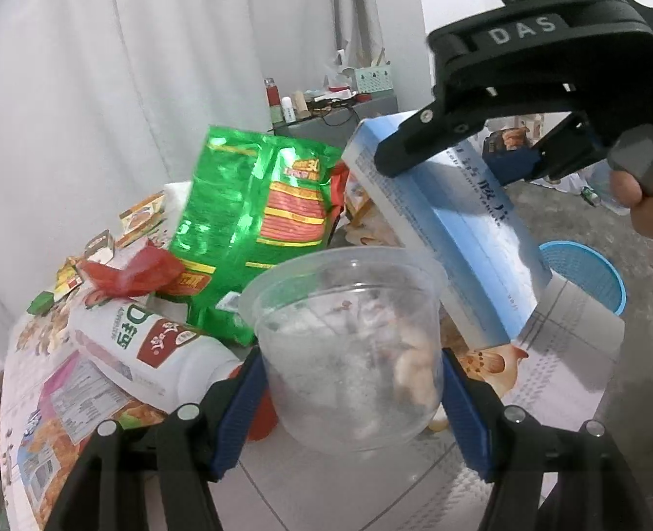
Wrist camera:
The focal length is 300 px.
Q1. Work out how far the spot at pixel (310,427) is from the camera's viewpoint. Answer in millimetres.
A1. 90 millimetres, roughly.

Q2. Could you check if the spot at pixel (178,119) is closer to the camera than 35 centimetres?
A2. No.

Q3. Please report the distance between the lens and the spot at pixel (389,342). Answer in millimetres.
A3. Roughly 88 millimetres from the viewpoint.

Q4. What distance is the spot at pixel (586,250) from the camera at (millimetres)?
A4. Roughly 532 millimetres from the viewpoint.

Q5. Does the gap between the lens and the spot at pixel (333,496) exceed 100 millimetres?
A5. Yes.

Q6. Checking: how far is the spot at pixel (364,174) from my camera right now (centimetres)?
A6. 16.3 centimetres.

